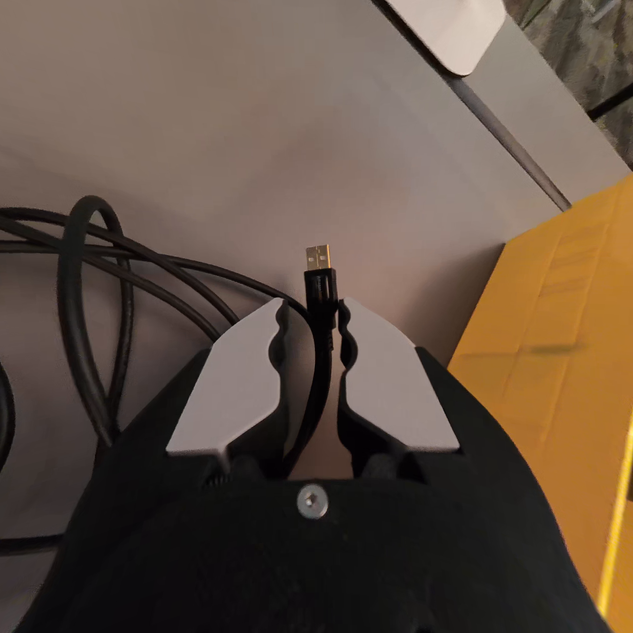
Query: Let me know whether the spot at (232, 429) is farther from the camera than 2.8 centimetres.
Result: yes
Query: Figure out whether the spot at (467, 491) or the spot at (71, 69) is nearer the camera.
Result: the spot at (467, 491)
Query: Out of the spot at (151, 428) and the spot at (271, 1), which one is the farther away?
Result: the spot at (271, 1)
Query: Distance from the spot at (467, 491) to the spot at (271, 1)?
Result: 30.2 centimetres
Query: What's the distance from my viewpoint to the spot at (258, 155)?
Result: 16.9 centimetres
